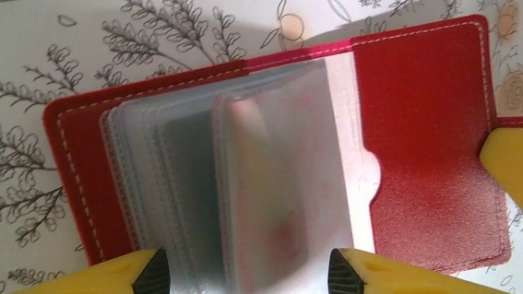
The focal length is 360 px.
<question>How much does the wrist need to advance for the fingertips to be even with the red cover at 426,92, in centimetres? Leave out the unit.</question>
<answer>5.8</answer>
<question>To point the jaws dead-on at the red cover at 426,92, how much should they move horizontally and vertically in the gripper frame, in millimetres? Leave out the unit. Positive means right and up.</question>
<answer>(+67, +27)</answer>
